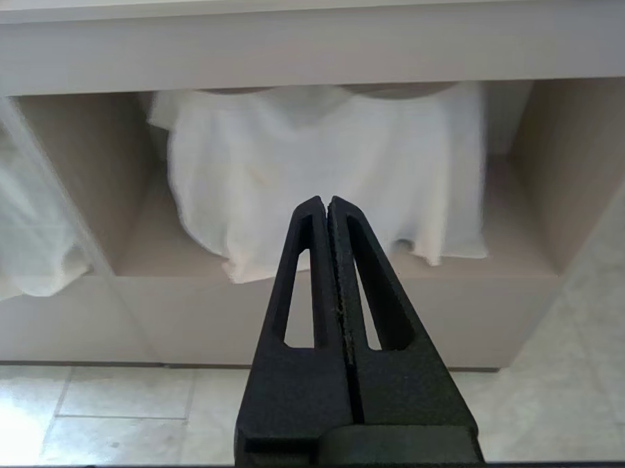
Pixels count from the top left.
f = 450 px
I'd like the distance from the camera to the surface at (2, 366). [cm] 114.1 centimeters
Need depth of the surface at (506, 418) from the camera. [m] 1.054 meters
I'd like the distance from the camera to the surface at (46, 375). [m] 1.125 meters
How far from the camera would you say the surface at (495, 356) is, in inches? 41.6 inches
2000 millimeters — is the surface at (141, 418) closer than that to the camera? yes
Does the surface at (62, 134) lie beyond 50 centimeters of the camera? yes
